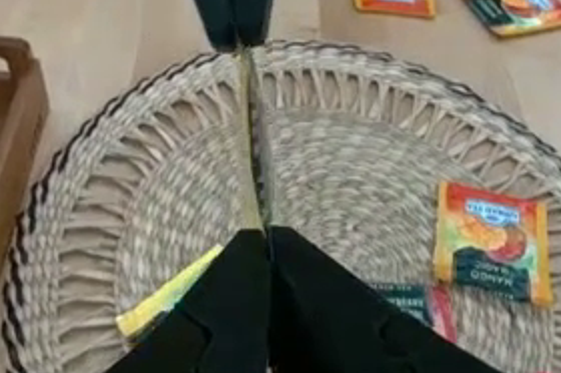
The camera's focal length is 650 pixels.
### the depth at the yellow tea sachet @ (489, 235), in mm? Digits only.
384

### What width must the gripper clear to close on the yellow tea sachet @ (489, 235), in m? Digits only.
0.065

